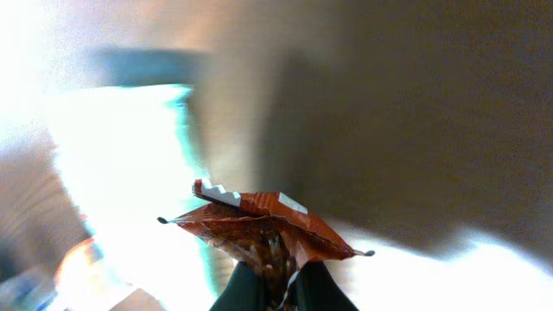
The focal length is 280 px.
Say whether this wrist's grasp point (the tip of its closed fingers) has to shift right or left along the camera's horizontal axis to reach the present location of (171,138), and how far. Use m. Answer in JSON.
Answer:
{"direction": "left", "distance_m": 0.048}

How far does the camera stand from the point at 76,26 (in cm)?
14.7

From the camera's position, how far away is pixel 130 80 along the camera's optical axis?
137 mm

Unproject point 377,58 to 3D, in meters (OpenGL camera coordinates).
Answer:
(0.028, 0.026, -0.076)

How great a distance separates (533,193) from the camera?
0.219 feet

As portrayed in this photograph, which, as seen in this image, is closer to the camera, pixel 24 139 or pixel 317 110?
pixel 317 110

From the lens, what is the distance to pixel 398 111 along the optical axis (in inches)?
3.04

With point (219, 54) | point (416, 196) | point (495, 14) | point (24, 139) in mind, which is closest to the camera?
point (495, 14)

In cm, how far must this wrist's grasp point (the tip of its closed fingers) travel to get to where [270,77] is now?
6.1

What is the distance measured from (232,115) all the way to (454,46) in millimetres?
74

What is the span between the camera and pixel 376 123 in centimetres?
8.1

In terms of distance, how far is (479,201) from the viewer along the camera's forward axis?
0.073m

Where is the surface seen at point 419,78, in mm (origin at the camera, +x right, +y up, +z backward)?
(37, 20, -72)

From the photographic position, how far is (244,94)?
10.3 cm

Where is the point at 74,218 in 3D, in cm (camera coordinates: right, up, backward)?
(-17.7, -5.7, -24.7)

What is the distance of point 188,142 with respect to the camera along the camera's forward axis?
0.423ft

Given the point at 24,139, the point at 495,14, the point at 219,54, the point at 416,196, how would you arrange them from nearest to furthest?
1. the point at 495,14
2. the point at 416,196
3. the point at 219,54
4. the point at 24,139

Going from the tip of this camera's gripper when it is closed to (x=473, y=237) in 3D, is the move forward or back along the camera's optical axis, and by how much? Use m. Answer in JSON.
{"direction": "back", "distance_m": 0.018}

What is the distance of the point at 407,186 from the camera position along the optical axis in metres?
0.082

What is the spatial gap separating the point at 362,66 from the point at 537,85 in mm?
38

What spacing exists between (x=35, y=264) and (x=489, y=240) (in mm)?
522

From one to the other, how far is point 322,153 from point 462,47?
0.047 meters

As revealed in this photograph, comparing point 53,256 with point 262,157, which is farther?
point 53,256

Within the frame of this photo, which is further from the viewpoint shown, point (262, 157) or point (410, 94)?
point (262, 157)

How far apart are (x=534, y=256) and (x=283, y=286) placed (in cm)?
6.4

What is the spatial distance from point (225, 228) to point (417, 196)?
5.7 cm

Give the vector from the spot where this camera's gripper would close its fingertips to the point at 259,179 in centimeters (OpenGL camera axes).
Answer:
(-0.6, 2.5, -1.8)
